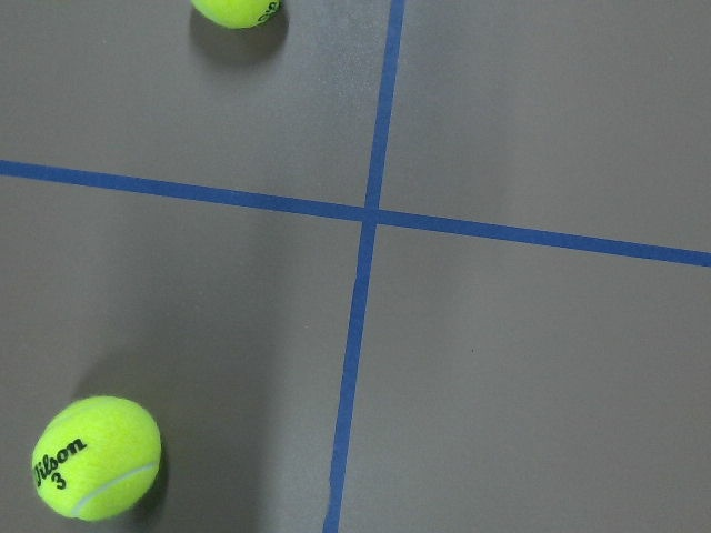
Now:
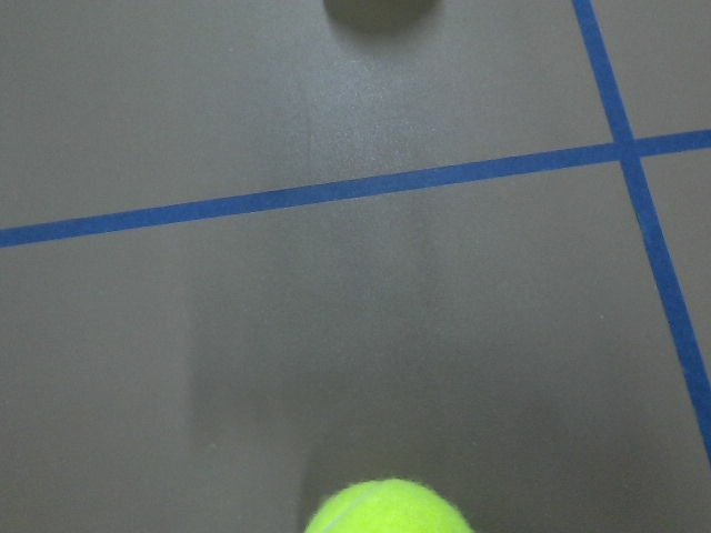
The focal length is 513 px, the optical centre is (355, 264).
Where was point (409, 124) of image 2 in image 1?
[225, 150]
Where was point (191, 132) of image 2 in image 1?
[58, 106]
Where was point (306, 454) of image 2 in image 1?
[86, 363]
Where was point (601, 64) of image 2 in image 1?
[380, 144]
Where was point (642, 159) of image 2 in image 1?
[378, 225]
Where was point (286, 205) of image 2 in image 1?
[116, 187]
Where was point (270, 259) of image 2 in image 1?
[95, 224]
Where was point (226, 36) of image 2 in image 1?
[104, 28]
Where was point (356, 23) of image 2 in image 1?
[210, 50]
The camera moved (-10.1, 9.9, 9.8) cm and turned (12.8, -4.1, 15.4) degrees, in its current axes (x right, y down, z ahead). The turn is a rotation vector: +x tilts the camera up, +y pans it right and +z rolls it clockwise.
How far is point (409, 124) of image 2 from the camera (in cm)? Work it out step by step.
In image 1: (225, 150)
Lens distortion: small
Corrected for the turn = (225, 150) rotated by (-12.8, 4.1, -15.4) degrees = (255, 298)
Parallax in y = 298 - 124 = 174 px
Pixels from centre = 298 - 264 = 34 px
Depth = (focal length × move down - pixels from centre × move ahead) / parallax = (513 × 9.9 - 34 × 9.8) / 174 = (5078.7 - 333.2) / 174 = 4745.5 / 174 = 27.3 cm
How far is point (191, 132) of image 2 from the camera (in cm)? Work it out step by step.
In image 1: (58, 106)
Lens distortion: small
Corrected for the turn = (58, 106) rotated by (-12.8, 4.1, -15.4) degrees = (97, 301)
Parallax in y = 301 - 132 = 169 px
Pixels from centre = 301 - 264 = 37 px
Depth = (focal length × move down - pixels from centre × move ahead) / parallax = (513 × 9.9 - 37 × 9.8) / 169 = (5078.7 - 362.6) / 169 = 4716.1 / 169 = 27.9 cm
